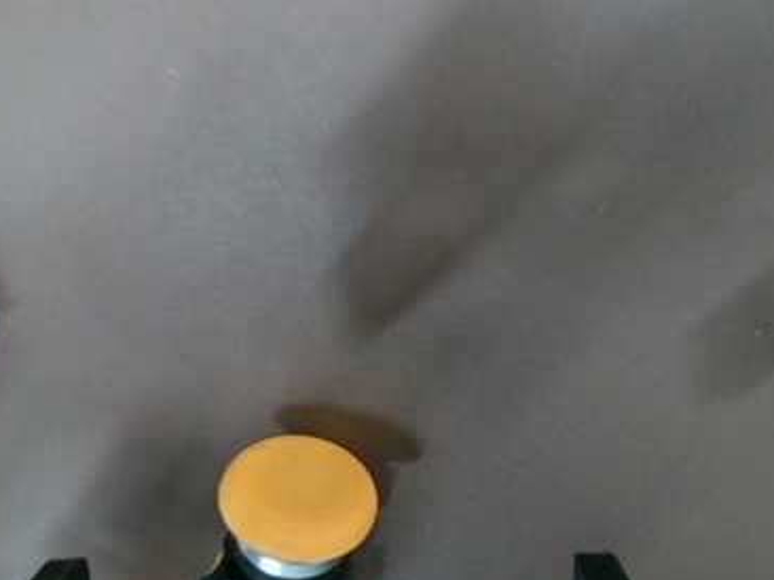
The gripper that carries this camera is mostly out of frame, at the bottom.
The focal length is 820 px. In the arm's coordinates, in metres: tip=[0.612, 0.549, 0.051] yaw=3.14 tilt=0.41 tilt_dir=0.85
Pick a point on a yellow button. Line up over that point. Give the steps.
Yellow button: at (295, 496)
Going straight down, the gripper lands at: (399, 425)
Offset right in the image: about -0.020 m
Offset up in the image: about -0.009 m
Image right, in the arm's axes = (cos(yaw), sin(yaw)) = (cos(3.14), sin(3.14)) = (-1.000, 0.002)
Image up, in the arm's axes = (-sin(yaw), cos(yaw)) = (-0.002, -1.000)
Move = offset right * image right + offset up * image up = -0.020 * (-1.000, 0.002) + (-0.009) * (-0.002, -1.000) = (0.020, 0.009) m
Target = tip + move = (0.612, 0.549) + (0.020, 0.009) = (0.632, 0.558) m
Distance to move = sqrt(0.020^2 + 0.009^2) = 0.022 m
Lined up before moving (within 0.02 m)? 0.022 >= 0.02, so no
